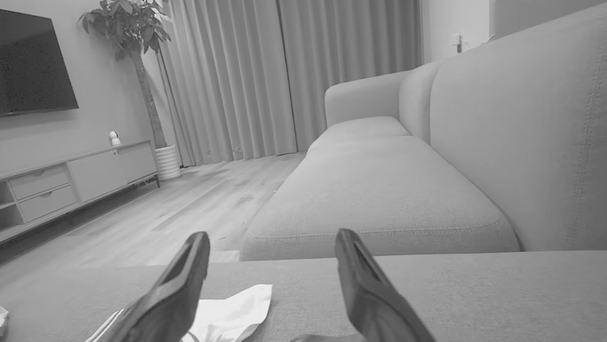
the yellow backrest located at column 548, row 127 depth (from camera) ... 56 centimeters
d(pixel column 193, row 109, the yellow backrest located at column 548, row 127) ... 404 centimeters
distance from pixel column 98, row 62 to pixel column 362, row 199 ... 334 centimeters
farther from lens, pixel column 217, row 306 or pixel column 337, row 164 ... pixel column 337, row 164
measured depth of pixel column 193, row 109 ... 409 centimeters
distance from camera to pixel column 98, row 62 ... 302 centimeters
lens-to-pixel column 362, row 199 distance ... 74 centimeters
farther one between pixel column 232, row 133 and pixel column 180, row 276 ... pixel column 232, row 133
